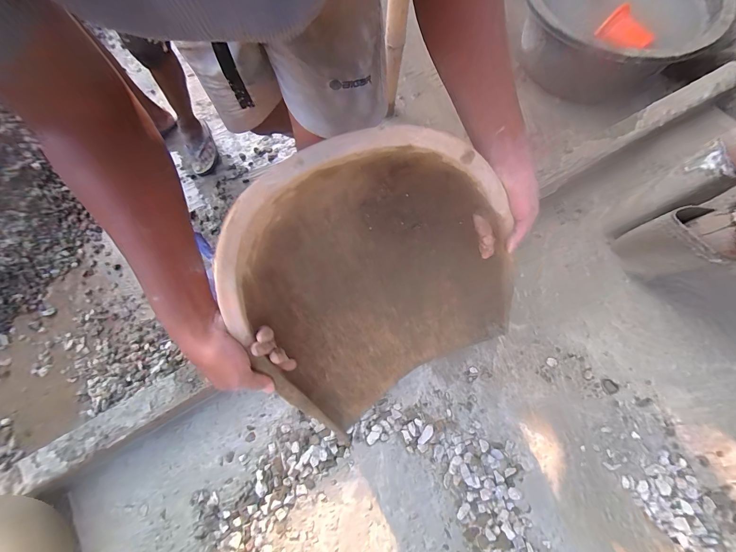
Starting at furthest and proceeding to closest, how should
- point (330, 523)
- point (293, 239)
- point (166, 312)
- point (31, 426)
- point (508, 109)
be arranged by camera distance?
point (31, 426) > point (330, 523) > point (293, 239) > point (508, 109) > point (166, 312)

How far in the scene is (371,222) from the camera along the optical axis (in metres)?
0.526

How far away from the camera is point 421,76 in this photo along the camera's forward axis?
137.7cm

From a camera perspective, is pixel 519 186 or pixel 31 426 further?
pixel 31 426

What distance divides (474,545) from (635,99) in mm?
1495

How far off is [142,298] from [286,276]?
0.941 meters

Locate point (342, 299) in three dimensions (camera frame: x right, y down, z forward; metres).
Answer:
(-0.043, 0.041, 0.546)

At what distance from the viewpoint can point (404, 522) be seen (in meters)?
0.659

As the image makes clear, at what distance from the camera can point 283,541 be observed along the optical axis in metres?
0.655

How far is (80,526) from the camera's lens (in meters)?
0.664

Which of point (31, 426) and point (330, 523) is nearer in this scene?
point (330, 523)

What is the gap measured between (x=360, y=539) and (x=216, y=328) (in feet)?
1.889

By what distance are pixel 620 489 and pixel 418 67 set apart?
154.1cm

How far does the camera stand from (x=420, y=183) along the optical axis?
49.5 centimetres

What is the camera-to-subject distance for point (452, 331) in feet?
1.937

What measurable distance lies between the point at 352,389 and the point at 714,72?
1.216 m

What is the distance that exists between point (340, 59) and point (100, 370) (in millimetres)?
1178

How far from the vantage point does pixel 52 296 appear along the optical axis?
1118 millimetres

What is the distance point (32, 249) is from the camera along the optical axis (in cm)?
110.0

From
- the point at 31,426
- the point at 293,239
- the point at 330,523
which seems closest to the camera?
the point at 293,239

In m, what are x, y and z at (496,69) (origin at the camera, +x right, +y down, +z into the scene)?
(0.153, -0.246, 0.382)

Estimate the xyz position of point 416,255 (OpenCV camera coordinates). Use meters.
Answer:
(0.084, -0.035, 0.553)
